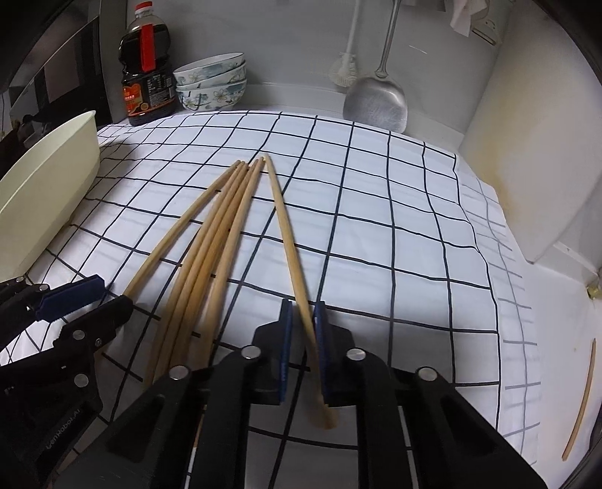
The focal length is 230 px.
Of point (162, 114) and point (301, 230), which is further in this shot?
point (162, 114)

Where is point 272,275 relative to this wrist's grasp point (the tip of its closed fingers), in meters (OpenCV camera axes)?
(-0.019, -0.025, 0.013)

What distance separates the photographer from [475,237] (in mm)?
181

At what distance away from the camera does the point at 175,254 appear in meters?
0.144

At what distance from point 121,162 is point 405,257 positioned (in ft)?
1.121

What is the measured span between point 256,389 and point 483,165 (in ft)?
1.366

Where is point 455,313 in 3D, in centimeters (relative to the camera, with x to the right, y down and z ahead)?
(10.7, 4.0, 13.3)

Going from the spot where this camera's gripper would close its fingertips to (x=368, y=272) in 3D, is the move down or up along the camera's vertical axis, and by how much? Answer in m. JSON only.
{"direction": "up", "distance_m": 0.026}

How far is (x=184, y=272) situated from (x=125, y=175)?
180 mm

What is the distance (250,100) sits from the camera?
34.7 centimetres

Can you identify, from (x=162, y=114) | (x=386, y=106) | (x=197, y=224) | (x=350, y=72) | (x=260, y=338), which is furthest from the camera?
(x=162, y=114)

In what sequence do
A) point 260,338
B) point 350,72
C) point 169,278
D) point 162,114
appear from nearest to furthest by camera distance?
1. point 260,338
2. point 169,278
3. point 350,72
4. point 162,114

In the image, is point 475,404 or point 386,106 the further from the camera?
point 386,106

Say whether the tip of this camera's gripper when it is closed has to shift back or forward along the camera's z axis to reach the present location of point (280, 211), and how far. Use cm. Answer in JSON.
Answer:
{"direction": "forward", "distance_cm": 4.4}

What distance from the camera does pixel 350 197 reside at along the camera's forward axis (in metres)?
0.195

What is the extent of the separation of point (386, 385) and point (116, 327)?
14.2 cm

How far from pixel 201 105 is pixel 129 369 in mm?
344

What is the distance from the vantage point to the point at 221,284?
13.2cm

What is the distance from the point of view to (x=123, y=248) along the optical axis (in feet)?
0.465

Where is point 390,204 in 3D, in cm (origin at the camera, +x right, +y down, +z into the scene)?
(7.9, -4.7, 19.4)

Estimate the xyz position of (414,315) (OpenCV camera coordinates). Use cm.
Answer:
(7.2, 3.8, 13.3)

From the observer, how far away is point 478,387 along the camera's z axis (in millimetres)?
100

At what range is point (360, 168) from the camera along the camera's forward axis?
0.229 m

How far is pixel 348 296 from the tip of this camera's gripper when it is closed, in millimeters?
31

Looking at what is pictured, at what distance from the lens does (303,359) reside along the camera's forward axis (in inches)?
4.47

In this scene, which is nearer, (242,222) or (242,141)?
(242,222)

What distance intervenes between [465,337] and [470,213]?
0.163 meters
